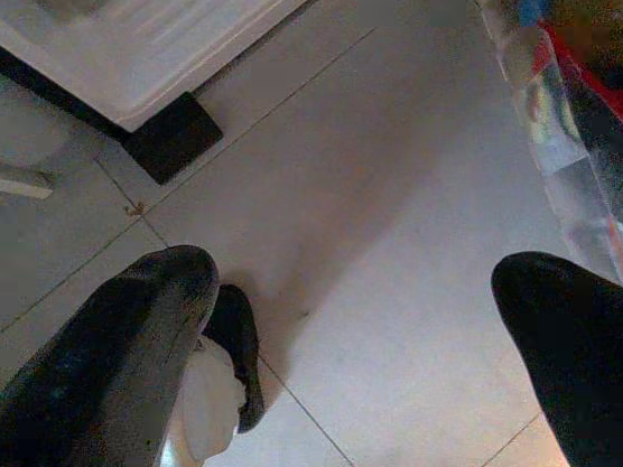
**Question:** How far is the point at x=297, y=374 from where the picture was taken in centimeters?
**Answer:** 62.6 centimetres

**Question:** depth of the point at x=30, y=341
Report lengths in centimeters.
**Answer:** 63.1 centimetres

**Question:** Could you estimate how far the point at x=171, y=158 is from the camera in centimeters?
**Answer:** 60.1 centimetres

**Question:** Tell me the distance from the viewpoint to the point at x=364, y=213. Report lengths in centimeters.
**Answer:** 62.5 centimetres

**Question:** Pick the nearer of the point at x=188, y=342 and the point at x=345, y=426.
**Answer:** The point at x=188, y=342

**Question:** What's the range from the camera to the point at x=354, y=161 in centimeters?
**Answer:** 62.6 centimetres

